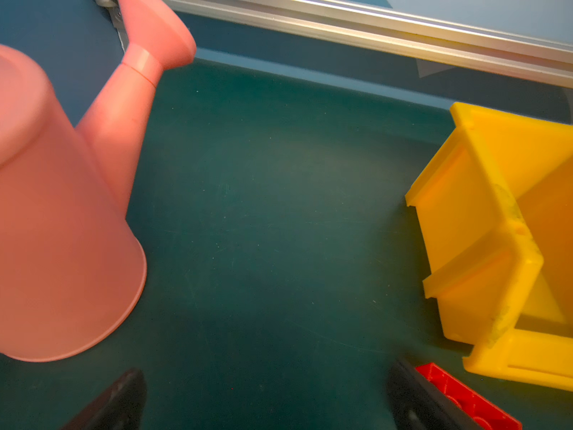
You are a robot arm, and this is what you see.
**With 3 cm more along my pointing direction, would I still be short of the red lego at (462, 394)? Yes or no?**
No.

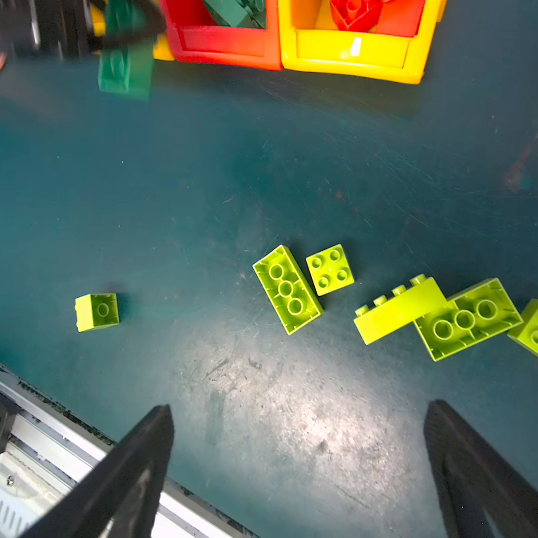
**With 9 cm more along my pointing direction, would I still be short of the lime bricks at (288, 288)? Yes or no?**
Yes.

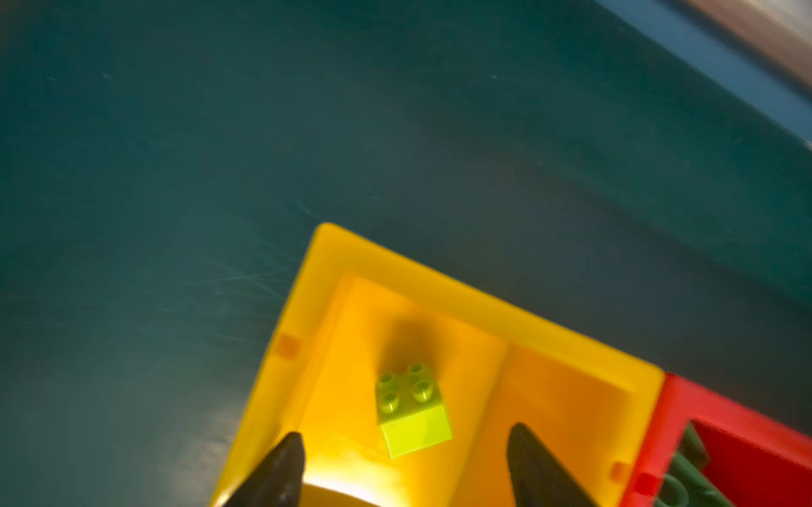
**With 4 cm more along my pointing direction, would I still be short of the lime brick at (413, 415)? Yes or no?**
No.

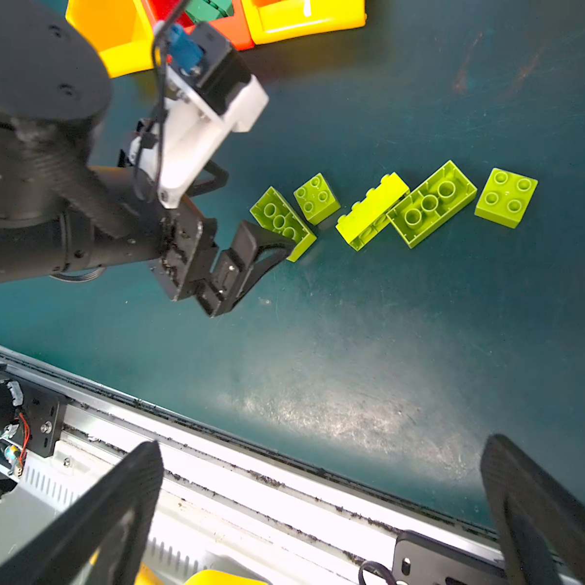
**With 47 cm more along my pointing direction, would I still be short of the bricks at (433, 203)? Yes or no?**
No.

